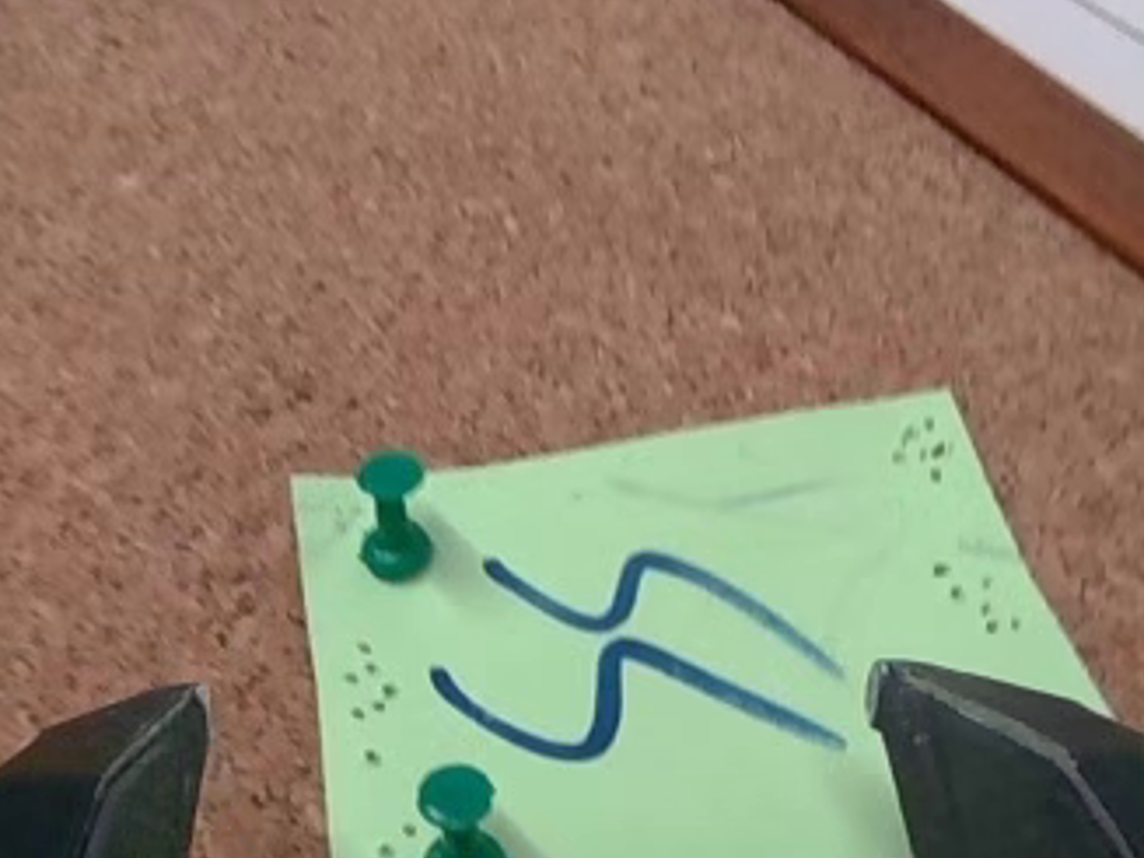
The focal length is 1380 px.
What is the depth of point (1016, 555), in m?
0.143
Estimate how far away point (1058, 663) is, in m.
0.136
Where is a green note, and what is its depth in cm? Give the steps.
Location: (676, 744)
Edge pixels: (321, 713), (1052, 614)
Size in pixels = sqrt((1052 - 321)**2 + (713 - 614)**2) = 738 px
True size ~ 7.4 cm
Distance = focal length * true size / size in pixels = 1380 * 7.4 / 738 = 13.8 cm
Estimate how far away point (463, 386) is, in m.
0.158
